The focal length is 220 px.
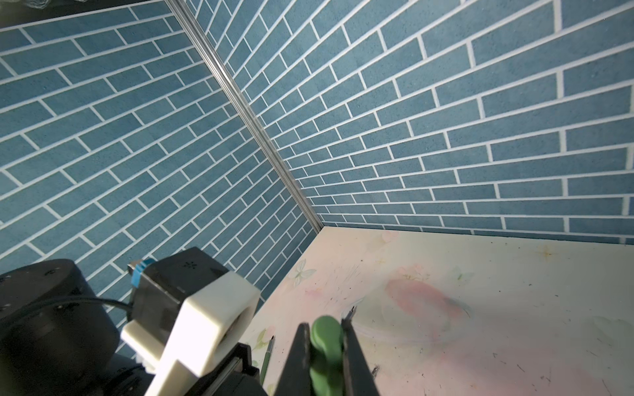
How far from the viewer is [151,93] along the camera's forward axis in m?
0.593

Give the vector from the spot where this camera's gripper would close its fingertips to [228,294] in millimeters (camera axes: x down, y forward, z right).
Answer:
(-15, 3, -40)

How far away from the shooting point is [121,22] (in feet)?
1.827

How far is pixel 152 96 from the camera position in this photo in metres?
0.594

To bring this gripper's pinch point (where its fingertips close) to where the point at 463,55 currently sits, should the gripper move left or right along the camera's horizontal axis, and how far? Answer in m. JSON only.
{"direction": "right", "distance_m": 0.219}

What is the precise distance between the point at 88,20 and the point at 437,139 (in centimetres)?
82.5

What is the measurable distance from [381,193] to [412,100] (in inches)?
10.09

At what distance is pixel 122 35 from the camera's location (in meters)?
0.556

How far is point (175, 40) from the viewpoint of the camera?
2.074ft

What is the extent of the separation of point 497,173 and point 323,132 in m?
0.406

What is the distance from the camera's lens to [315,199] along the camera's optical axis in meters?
0.863

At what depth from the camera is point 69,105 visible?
1.623 ft

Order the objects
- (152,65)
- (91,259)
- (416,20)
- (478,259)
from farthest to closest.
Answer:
(152,65) → (91,259) → (478,259) → (416,20)

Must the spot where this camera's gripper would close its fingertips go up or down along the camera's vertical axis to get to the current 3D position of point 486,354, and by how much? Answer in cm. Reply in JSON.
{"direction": "down", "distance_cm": 16.7}

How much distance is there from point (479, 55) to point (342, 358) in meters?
0.435

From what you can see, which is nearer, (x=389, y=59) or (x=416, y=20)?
(x=416, y=20)

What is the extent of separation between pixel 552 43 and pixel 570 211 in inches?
10.48

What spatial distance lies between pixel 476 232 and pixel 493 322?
0.211 m

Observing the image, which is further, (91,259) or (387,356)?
(91,259)

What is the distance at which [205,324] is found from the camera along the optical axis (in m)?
0.085

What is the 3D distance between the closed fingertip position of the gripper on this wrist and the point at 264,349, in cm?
59.9

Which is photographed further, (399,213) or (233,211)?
(233,211)

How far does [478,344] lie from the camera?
36.7 centimetres

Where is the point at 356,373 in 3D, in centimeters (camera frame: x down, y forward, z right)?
(4.6, 6.7, 1.0)

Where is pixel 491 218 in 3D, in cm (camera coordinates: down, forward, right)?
(2.1, 48.6, 36.7)

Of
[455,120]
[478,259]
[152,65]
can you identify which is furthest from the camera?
[152,65]

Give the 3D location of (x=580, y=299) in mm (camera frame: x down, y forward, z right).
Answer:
(133, 344, 399)
